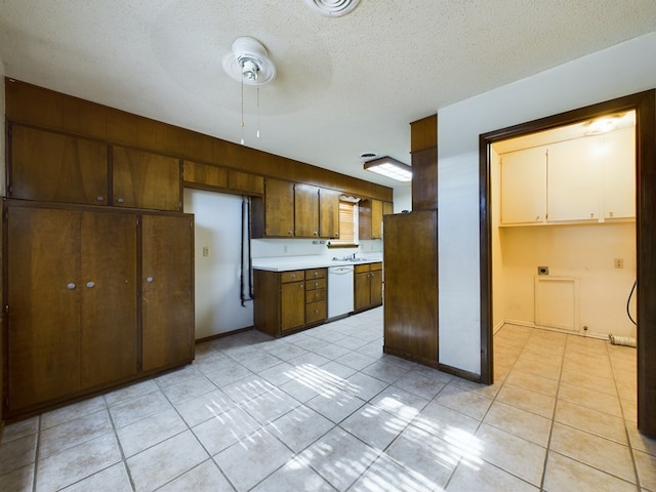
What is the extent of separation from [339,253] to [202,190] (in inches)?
109

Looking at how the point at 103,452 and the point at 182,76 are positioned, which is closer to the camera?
the point at 103,452

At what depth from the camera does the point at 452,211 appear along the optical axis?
2.46m

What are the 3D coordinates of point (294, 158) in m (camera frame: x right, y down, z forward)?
(-0.49, -1.30, 3.93)

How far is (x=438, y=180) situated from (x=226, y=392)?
269 centimetres

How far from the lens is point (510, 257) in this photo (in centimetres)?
388

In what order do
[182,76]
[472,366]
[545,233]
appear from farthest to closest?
1. [545,233]
2. [472,366]
3. [182,76]

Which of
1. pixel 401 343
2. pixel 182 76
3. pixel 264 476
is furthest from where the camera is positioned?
pixel 401 343

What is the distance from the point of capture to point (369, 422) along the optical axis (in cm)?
183

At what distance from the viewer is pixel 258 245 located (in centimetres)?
394

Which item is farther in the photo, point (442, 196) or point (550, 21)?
point (442, 196)

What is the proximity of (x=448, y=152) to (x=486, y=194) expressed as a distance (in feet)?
1.75

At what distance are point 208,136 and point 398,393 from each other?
10.7ft

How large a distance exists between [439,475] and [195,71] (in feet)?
9.79

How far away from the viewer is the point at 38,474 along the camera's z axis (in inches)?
57.5

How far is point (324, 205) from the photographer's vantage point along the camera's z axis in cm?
451

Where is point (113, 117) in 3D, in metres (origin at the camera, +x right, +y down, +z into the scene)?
(-1.94, -1.16, 2.40)

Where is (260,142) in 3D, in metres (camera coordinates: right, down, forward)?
(-0.84, -1.29, 3.31)

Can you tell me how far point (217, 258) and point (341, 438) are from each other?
8.71 ft

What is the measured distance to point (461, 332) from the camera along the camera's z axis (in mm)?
2416

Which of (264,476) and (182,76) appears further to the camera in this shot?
(182,76)

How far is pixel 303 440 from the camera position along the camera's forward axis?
1670mm

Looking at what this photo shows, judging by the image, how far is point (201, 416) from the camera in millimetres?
1926
